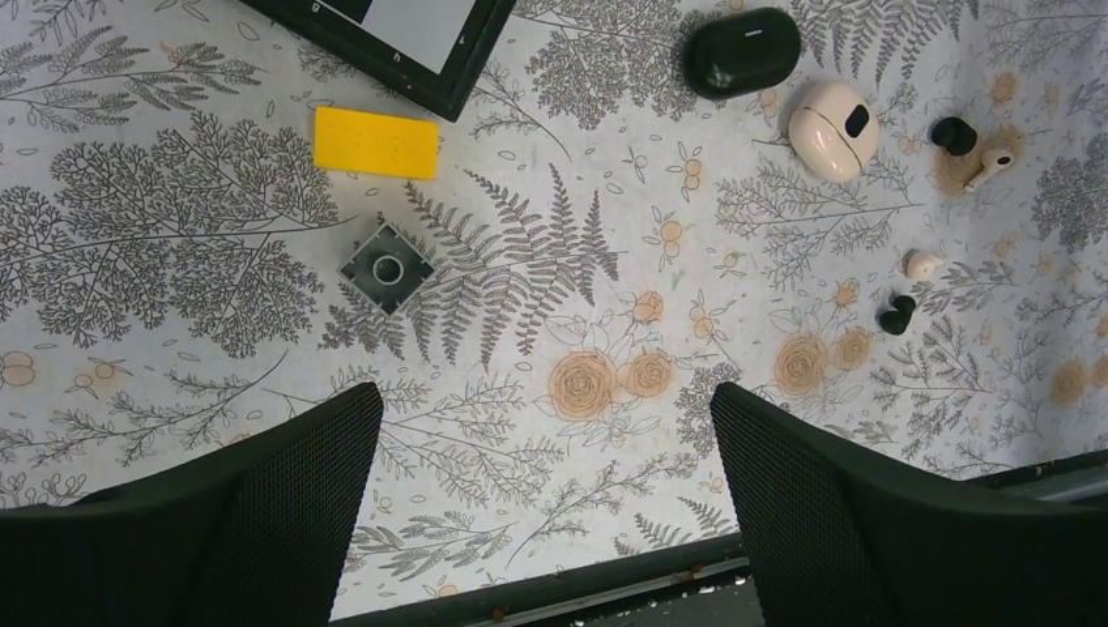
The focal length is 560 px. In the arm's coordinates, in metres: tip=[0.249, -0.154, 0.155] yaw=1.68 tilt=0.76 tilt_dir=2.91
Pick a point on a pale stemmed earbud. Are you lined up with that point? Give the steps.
Pale stemmed earbud: pixel (998, 157)
Going straight down, the gripper lands at: (464, 311)
Gap right in the image ~ 0.340 m
Gap up in the image ~ 0.090 m
Image right, in the arm's axes = (cos(yaw), sin(yaw)) = (cos(1.68), sin(1.68)) = (-0.109, 0.994)
Image up, in the arm's axes = (-sin(yaw), cos(yaw)) = (-0.994, -0.109)
Move = gap right * image right + gap up * image up = 0.340 * (-0.109, 0.994) + 0.090 * (-0.994, -0.109) = (-0.127, 0.328) m
Target = tip + move = (0.249, -0.154) + (-0.127, 0.328) = (0.122, 0.174) m
Length of the move = sqrt((-0.127)**2 + 0.328**2) = 0.352 m
Lined up (within 0.02 m)? 0.352 >= 0.02, so no
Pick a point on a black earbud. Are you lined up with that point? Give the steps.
Black earbud: pixel (894, 319)
Going straight down, the gripper lands at: (464, 311)
Gap right in the image ~ 0.276 m
Gap up in the image ~ -0.014 m
Image right, in the arm's axes = (cos(yaw), sin(yaw)) = (cos(1.68), sin(1.68)) = (-0.109, 0.994)
Image up, in the arm's axes = (-sin(yaw), cos(yaw)) = (-0.994, -0.109)
Move = gap right * image right + gap up * image up = 0.276 * (-0.109, 0.994) + (-0.014) * (-0.994, -0.109) = (-0.016, 0.276) m
Target = tip + move = (0.249, -0.154) + (-0.016, 0.276) = (0.233, 0.122) m
Length of the move = sqrt((-0.016)**2 + 0.276**2) = 0.276 m
Lined up (within 0.02 m)? 0.276 >= 0.02, so no
